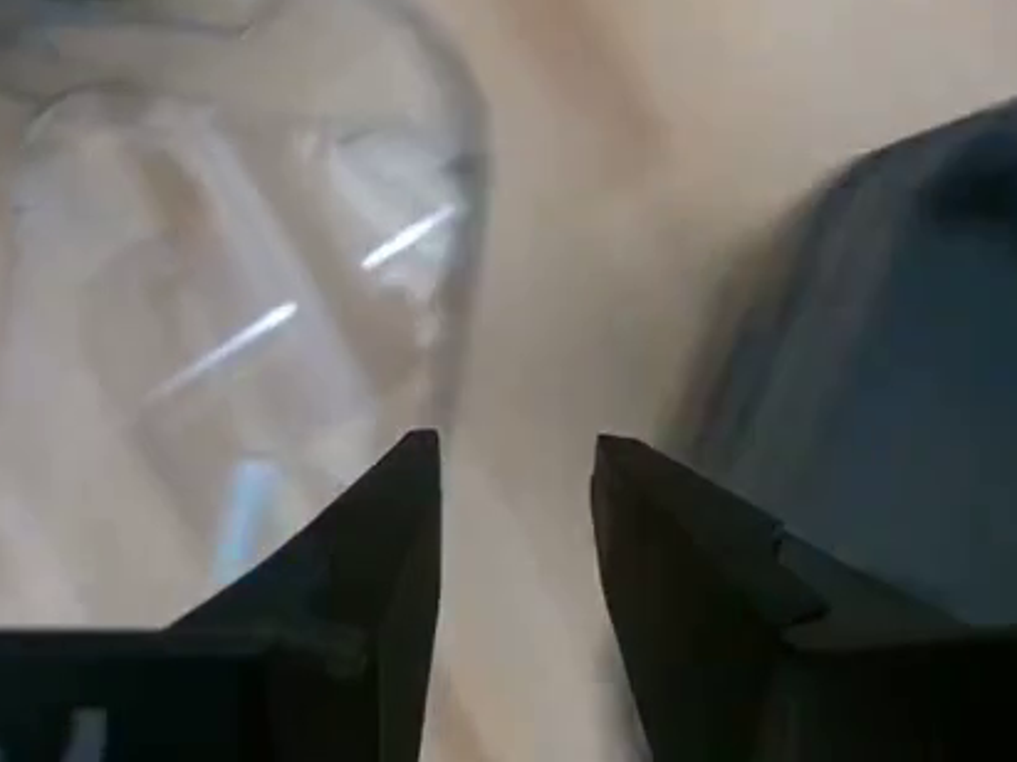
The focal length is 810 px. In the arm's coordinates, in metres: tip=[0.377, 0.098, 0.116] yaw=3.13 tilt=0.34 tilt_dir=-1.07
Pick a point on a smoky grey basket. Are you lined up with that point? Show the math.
Smoky grey basket: pixel (1000, 342)
Where the gripper would land: (561, 361)
Gap right in the picture ~ 0.117 m
Gap up in the picture ~ 0.007 m
Picture right, in the arm's axes = (cos(yaw), sin(yaw)) = (cos(3.13), sin(3.13)) = (-1.000, 0.012)
Picture up, in the arm's axes = (-sin(yaw), cos(yaw)) = (-0.012, -1.000)
Move = gap right * picture right + gap up * picture up = 0.117 * (-1.000, 0.012) + 0.007 * (-0.012, -1.000) = (-0.117, -0.006) m
New position = tip + move = (0.377, 0.098) + (-0.117, -0.006) = (0.260, 0.092) m
Distance to move = sqrt((-0.117)**2 + (-0.006)**2) = 0.117 m
Lined up (within 0.02 m)? 0.117 >= 0.02, so no
